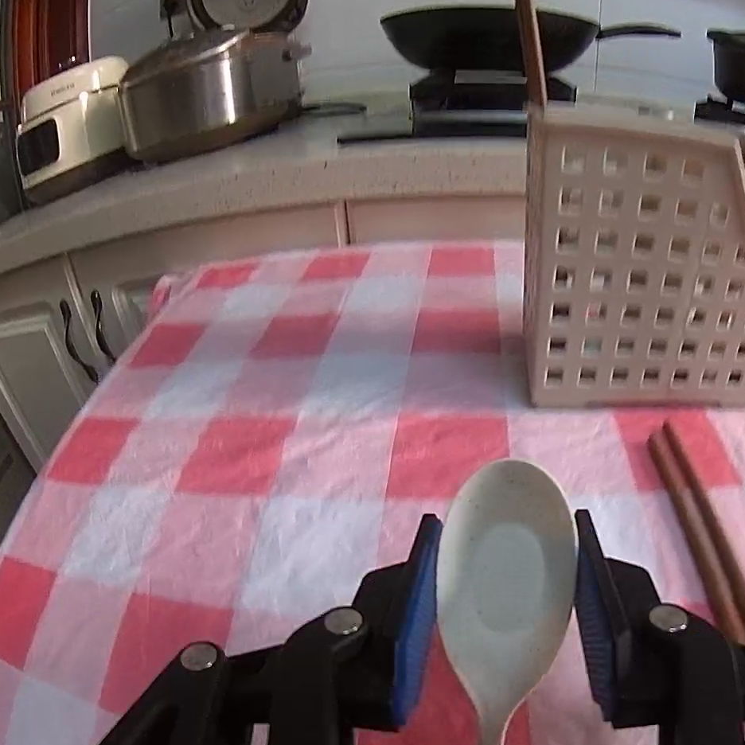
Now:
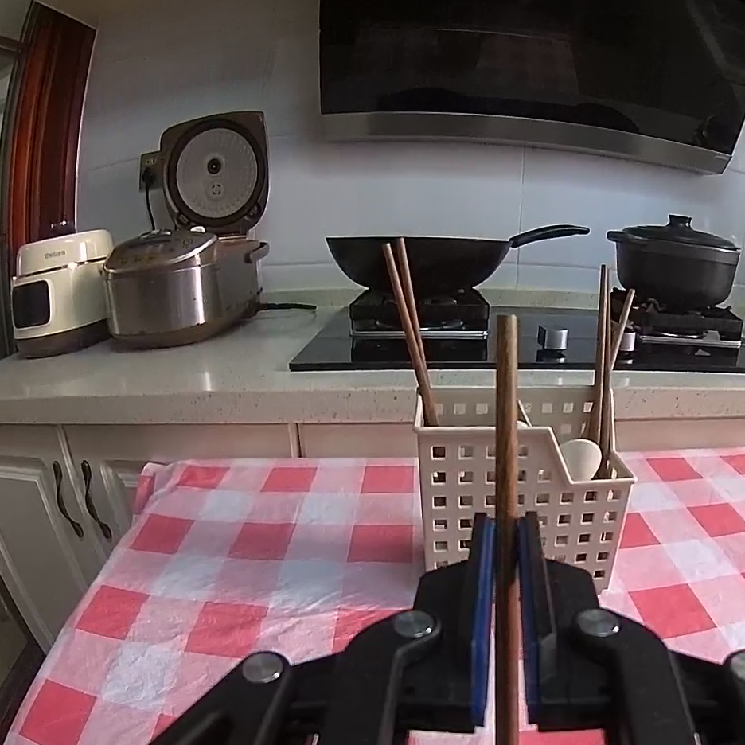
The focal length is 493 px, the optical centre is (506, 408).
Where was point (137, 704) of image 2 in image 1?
[105, 579]
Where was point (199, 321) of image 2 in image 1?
[229, 119]
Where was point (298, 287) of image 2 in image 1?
[344, 92]
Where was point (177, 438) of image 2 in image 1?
[199, 243]
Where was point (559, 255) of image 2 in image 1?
[645, 62]
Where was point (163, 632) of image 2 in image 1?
[150, 467]
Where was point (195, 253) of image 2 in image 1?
[223, 48]
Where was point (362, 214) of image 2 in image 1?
hidden
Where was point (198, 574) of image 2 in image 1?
[207, 384]
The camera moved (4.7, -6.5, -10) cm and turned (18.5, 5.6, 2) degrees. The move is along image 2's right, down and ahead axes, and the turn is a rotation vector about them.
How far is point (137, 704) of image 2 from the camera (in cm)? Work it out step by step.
Same point in image 1: (105, 579)
Lens distortion: too large to triangulate
Depth ≈ 20.7 cm
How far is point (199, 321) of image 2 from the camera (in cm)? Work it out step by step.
Same point in image 1: (229, 119)
Lens distortion: too large to triangulate
Depth ≈ 68.3 cm
